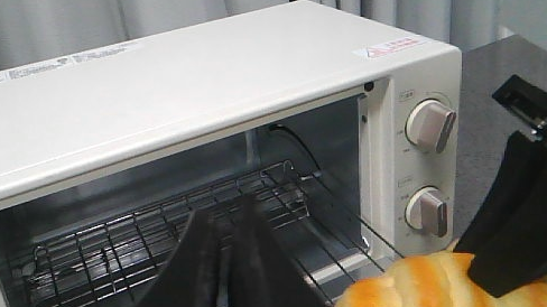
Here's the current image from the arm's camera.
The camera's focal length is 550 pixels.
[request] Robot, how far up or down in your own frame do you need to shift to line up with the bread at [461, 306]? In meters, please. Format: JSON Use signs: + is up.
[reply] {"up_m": -0.109}
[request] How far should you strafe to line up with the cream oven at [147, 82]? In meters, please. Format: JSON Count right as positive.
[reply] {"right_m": -0.052}
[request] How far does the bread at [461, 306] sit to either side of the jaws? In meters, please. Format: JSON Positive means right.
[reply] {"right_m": 0.109}
